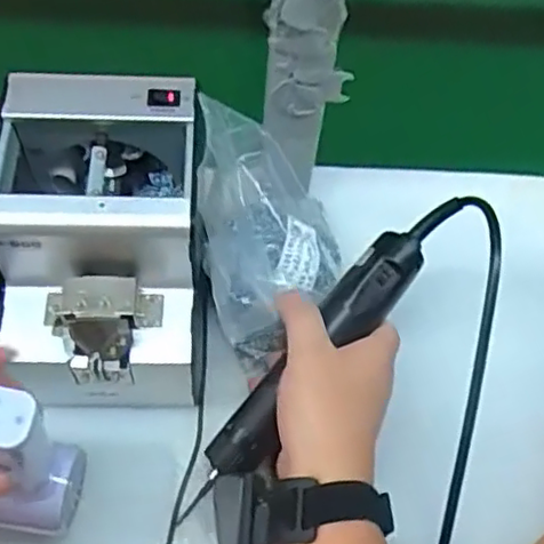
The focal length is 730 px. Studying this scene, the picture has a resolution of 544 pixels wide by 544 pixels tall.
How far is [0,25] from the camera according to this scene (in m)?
0.75

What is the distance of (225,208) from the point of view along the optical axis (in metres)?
0.53

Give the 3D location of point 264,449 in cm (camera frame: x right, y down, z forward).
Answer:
(-0.5, 11.4, 46.5)

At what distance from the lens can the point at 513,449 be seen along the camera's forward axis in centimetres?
52.3

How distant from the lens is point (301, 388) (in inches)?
16.53

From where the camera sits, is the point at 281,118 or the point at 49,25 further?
the point at 49,25

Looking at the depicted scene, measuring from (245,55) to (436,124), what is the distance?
0.24 m

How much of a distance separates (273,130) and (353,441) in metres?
0.24

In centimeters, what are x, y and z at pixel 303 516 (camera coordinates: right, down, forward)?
(1.6, 12.6, 37.5)

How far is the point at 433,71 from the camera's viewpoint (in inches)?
31.38

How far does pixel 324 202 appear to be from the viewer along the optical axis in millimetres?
622

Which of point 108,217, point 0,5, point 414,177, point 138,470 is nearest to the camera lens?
point 108,217

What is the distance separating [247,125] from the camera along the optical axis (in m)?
0.51

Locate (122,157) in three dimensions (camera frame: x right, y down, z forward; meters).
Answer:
(-0.102, -0.078, 0.500)

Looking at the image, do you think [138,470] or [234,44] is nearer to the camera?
[138,470]

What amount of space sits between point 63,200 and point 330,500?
0.737 ft

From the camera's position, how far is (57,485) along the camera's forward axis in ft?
1.43

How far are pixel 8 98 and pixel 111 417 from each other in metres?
0.22

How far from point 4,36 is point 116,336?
463mm

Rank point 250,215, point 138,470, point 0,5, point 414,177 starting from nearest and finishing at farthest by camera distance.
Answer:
point 138,470 < point 250,215 < point 414,177 < point 0,5

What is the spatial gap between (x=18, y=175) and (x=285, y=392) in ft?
0.78

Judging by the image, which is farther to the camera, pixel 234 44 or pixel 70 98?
pixel 234 44

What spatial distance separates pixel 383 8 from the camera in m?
0.81
